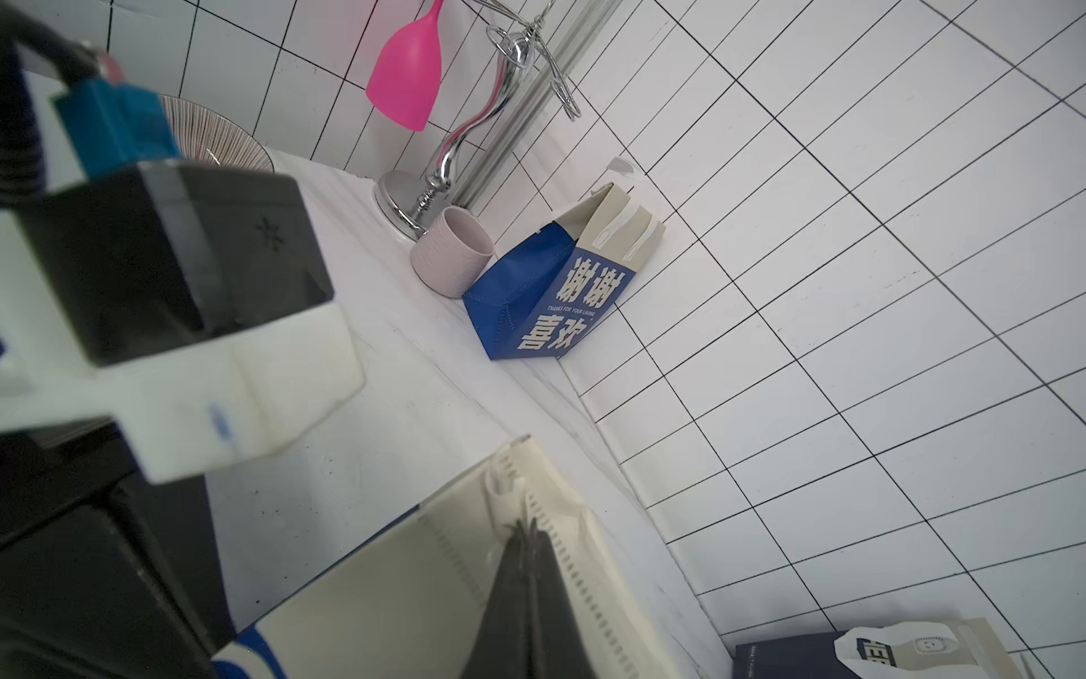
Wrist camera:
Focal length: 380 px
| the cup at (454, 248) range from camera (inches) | 20.6 |
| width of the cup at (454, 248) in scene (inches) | 3.6 |
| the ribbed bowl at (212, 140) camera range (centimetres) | 38.9 |
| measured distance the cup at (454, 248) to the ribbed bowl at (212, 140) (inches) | 10.6 |
